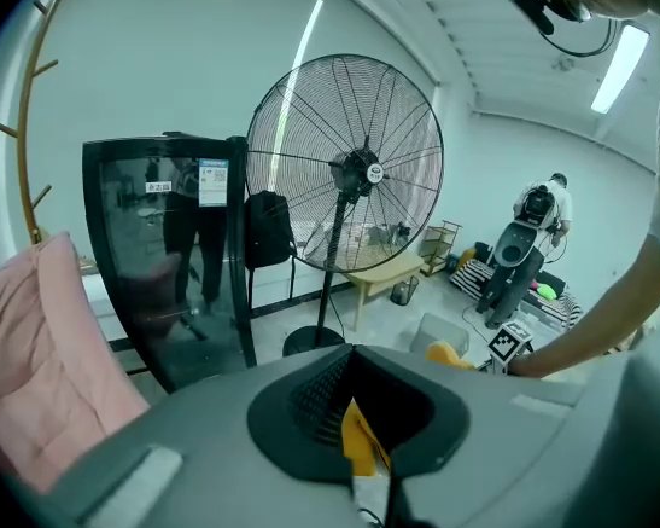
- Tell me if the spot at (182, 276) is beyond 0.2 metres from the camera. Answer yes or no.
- Yes.
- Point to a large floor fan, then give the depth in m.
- (349, 170), 0.595 metres
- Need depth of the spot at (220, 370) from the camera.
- Approximately 0.614 metres.
